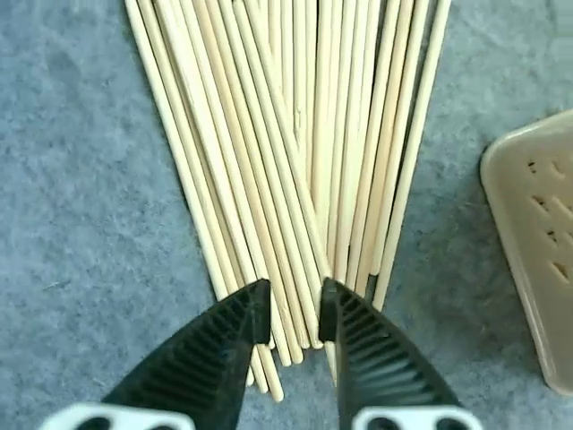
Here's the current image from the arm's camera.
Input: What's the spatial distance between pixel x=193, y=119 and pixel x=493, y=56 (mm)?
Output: approximately 152 mm
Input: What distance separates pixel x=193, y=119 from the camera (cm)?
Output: approximately 18.5 cm
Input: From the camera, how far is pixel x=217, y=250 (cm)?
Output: approximately 18.8 cm
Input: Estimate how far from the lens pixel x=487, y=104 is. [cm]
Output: approximately 20.5 cm
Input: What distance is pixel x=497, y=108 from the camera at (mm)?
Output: approximately 206 mm
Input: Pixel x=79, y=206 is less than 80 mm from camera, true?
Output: no
